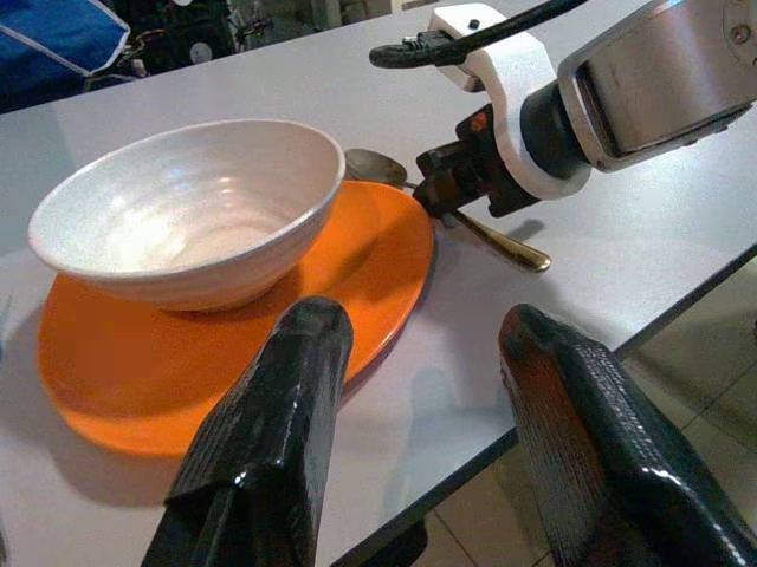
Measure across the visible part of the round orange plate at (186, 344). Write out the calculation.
Physical size ≈ 18.7 cm
Opposite edges: (46, 391), (431, 264)
Apparent size = √((431 - 46)² + (391 - 264)²) = 405 px
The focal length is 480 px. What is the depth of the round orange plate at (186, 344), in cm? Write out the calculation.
Depth = focal length · physical size / apparent size = 480 · 18.7 / 405 = 22.2 cm
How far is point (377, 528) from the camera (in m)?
0.17
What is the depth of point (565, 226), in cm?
28.5
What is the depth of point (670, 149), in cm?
18.9
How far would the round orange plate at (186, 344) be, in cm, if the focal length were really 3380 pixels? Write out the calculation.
Depth = focal length · physical size / apparent size = 3380 · 18.7 / 405 = 156.1 cm
